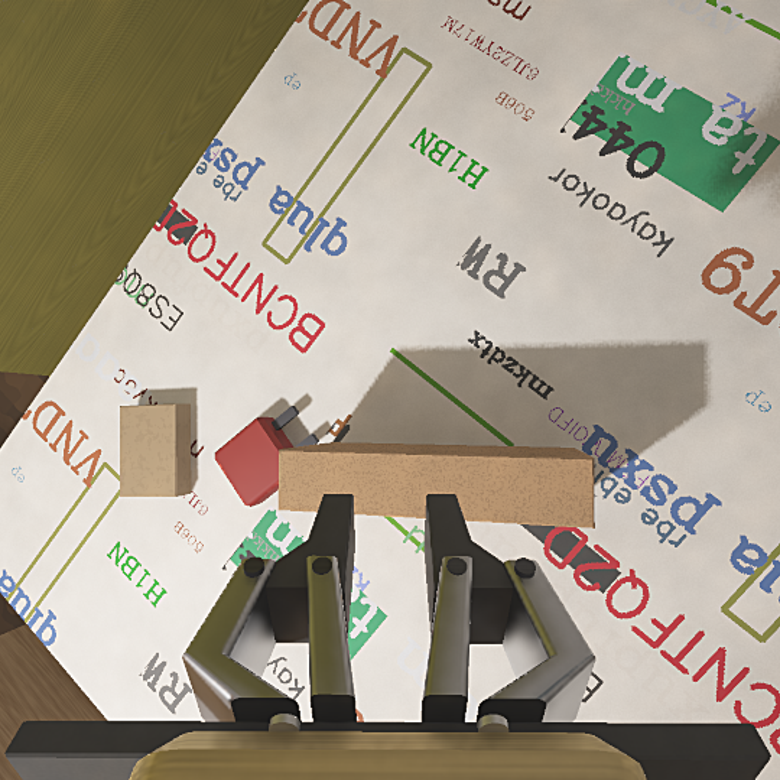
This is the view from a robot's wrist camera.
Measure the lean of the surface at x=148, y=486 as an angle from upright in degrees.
90°.
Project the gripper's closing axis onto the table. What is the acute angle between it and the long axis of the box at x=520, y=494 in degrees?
0°.
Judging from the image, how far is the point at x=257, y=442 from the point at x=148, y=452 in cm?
8 cm.
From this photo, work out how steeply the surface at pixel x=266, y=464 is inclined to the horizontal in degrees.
0°.
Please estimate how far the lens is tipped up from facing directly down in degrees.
14°.
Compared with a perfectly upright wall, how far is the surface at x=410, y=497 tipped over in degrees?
90°.
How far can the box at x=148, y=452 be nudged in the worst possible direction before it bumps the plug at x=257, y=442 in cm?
3 cm.
